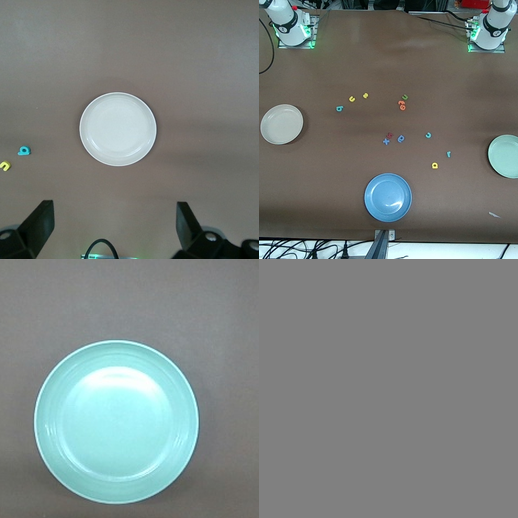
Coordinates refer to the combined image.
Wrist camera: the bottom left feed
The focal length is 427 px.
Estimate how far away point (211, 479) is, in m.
0.54
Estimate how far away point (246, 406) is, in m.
0.54
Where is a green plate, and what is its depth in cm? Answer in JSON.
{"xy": [116, 420], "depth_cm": 53.0}
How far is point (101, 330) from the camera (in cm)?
53.4
